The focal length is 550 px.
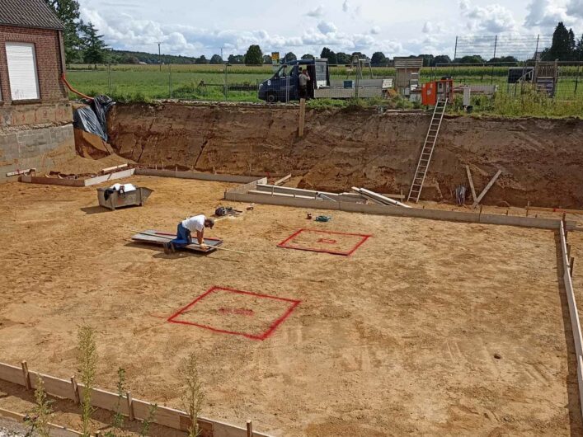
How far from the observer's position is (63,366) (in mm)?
8381

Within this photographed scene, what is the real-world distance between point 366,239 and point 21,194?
13.1 metres

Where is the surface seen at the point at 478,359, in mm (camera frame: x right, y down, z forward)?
(2929, 2202, 8678)

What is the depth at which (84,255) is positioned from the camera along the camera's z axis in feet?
44.1

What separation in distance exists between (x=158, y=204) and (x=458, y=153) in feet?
35.7

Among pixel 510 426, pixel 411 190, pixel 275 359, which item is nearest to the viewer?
pixel 510 426

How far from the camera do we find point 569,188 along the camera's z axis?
1837cm

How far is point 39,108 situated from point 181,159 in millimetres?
6236

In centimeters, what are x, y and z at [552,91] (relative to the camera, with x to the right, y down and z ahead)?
(1189, -578, 2542)

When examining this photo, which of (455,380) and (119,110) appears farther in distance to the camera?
(119,110)

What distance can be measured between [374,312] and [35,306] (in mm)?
6555

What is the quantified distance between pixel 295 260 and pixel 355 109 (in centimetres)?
1145

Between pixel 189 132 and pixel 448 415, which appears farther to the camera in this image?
pixel 189 132

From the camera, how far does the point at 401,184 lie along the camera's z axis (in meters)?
20.3

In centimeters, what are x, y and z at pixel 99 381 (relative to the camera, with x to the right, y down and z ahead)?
(-283, 240, 797)

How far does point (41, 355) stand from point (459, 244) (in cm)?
1016

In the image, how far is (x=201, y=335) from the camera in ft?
30.8

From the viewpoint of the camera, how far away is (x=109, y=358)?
8621 mm

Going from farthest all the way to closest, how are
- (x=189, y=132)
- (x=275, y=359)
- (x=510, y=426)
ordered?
(x=189, y=132) > (x=275, y=359) > (x=510, y=426)

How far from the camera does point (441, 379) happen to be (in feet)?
26.5

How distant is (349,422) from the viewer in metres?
7.11

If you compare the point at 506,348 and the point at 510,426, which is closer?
the point at 510,426

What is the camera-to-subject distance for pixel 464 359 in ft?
28.5
